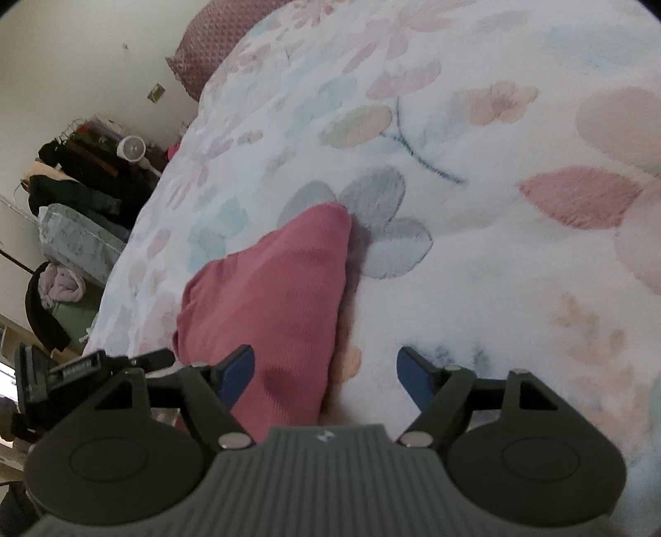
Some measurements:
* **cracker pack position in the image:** Not in view.
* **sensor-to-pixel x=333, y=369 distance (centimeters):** 21.5
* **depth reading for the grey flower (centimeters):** 25.2
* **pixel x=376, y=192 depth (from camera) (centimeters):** 27.2
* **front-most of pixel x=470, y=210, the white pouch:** Not in view.
